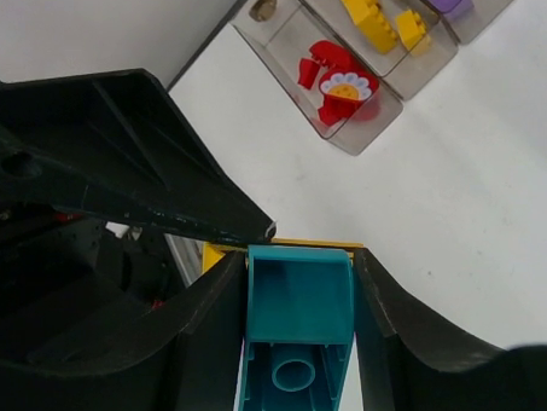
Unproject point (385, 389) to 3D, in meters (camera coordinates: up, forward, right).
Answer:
(-0.029, 0.074, 0.018)

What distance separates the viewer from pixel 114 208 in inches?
5.90

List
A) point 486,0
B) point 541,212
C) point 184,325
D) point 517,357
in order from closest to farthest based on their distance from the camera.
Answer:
point 517,357
point 184,325
point 541,212
point 486,0

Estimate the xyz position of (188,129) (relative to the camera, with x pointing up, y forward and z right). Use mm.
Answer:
(28, 180, -31)

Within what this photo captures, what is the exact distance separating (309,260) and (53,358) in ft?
0.39

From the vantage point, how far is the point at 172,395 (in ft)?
0.23

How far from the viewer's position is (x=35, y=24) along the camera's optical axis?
0.65m

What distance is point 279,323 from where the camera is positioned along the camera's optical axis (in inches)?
5.39

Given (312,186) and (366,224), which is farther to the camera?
(312,186)

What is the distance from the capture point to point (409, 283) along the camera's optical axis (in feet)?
1.44

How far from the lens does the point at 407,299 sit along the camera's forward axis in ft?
0.32

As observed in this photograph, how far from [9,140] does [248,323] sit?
3.25 inches

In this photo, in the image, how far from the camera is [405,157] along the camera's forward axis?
1.533ft

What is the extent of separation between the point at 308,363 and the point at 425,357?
79 millimetres

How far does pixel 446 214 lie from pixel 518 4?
21.2cm

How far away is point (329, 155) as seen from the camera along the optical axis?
20.69 inches

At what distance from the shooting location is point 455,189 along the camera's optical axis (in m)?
0.43

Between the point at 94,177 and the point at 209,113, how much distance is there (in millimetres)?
534

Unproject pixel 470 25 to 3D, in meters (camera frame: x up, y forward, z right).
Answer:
(0.171, 0.434, 0.187)

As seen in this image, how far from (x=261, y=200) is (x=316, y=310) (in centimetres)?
43.5

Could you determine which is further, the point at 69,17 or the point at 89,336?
the point at 69,17

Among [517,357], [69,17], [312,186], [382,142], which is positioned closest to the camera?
[517,357]

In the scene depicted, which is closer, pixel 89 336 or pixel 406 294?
pixel 406 294
